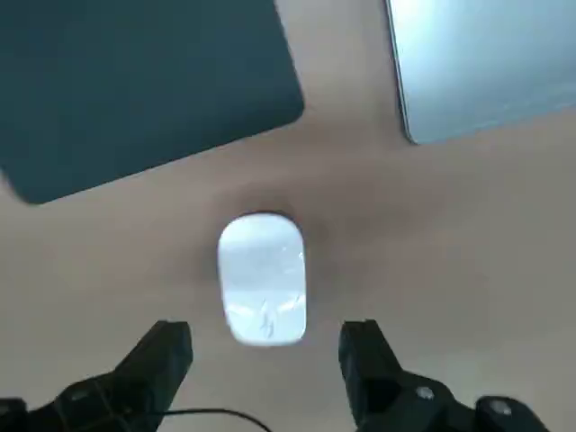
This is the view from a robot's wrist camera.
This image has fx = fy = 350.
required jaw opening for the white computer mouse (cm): 6
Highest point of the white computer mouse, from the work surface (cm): 2
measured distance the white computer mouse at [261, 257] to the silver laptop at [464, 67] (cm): 16
